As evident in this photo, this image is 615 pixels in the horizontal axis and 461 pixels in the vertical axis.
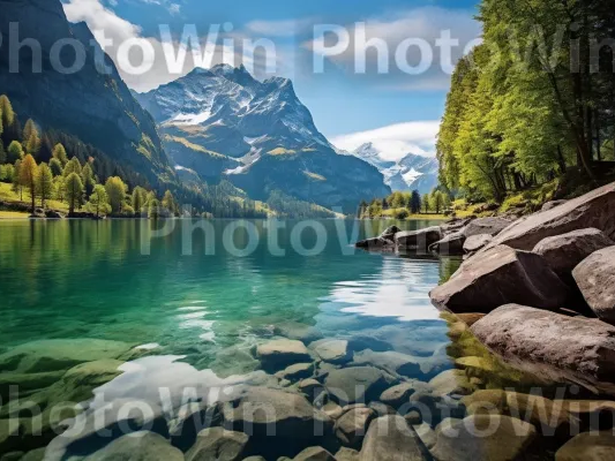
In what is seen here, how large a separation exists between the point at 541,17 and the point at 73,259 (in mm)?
36296

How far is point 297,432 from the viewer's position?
620 centimetres

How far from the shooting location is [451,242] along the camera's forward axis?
1383 inches

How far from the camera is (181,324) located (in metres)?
12.7

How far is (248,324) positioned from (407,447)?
7.93 meters

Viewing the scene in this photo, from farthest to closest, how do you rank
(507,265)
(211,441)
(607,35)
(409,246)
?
(409,246) → (607,35) → (507,265) → (211,441)

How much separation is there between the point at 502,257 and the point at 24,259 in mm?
29388

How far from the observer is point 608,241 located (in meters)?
12.5

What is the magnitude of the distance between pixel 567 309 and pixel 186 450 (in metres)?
11.9

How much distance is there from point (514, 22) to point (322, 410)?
30975mm

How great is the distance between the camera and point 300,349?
10030 millimetres

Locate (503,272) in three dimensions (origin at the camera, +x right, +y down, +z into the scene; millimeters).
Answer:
(6286, 1358, 12736)

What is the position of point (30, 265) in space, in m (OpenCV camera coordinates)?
(-17.58, 2.24, 24.08)

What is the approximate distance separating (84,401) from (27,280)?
1599cm

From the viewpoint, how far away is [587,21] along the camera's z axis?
2552cm

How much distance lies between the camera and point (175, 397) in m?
7.36

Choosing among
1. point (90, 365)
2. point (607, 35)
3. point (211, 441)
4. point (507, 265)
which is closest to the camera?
point (211, 441)

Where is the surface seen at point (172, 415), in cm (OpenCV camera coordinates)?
(-232, 318, 661)

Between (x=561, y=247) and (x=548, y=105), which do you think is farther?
(x=548, y=105)

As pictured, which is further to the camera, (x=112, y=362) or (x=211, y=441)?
(x=112, y=362)

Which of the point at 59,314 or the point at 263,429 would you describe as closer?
the point at 263,429

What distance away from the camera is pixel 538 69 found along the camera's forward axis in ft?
89.4

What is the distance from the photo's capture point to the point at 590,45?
25800 mm
